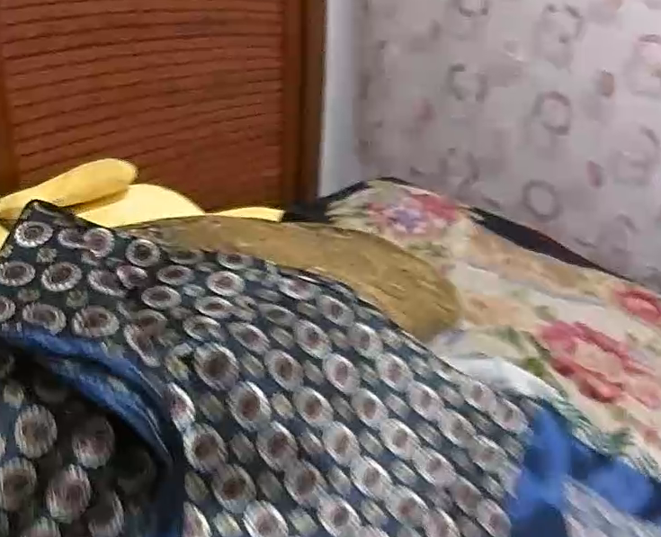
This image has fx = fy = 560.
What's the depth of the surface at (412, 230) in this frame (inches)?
about 48.0 inches
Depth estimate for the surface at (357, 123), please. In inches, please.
about 86.1 inches
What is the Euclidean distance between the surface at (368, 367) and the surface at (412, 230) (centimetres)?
about 100.1 centimetres
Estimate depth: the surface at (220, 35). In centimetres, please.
about 97.2 centimetres
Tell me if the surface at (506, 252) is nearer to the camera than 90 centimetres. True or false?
false
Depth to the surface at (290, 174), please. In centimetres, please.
about 127.7 centimetres
